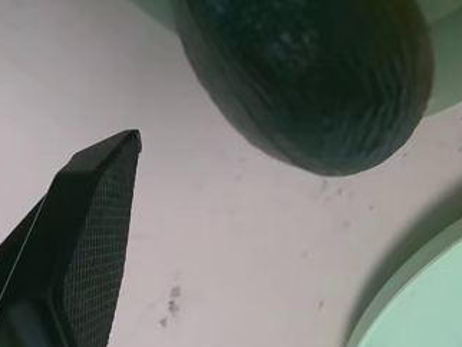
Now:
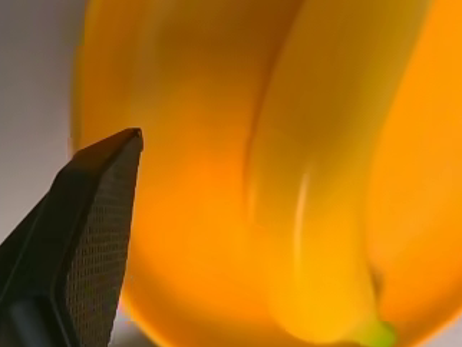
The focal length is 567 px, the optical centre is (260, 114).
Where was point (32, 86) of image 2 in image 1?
out of view
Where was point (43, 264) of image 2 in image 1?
on the gripper
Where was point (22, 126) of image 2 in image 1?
out of view
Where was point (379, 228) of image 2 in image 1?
out of view
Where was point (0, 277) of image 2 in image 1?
on the gripper
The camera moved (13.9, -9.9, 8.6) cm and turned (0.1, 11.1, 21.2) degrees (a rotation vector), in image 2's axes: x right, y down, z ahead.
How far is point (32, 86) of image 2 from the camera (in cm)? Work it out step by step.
Match in image 1: out of view, so can't triangulate
Depth by eye ≈ 14.0 cm
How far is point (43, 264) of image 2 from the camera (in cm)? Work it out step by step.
Match in image 1: it moves with the camera, so can't triangulate
Depth by eye ≈ 8.2 cm
